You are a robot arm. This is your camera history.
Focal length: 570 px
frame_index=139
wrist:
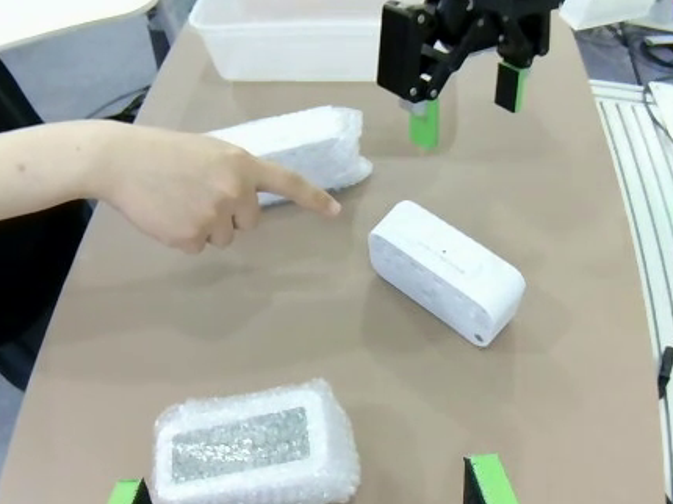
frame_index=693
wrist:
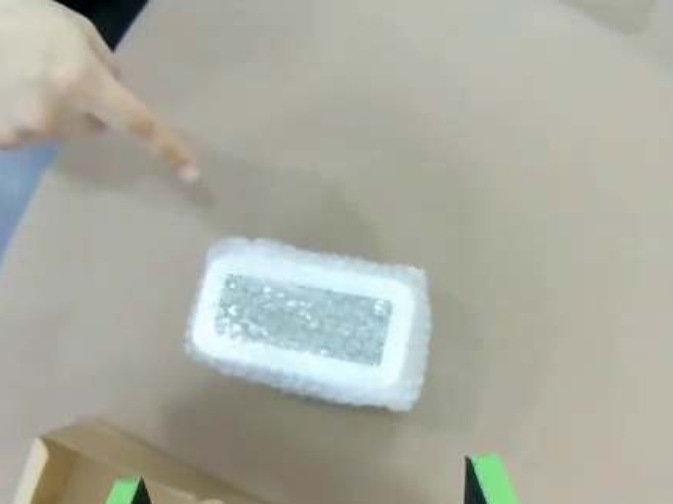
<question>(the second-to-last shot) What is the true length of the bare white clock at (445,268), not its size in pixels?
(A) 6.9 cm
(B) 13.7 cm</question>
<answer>B</answer>
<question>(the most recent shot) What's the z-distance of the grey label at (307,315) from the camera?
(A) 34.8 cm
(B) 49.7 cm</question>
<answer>A</answer>
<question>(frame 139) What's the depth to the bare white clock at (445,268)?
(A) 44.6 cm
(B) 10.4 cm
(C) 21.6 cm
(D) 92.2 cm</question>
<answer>A</answer>
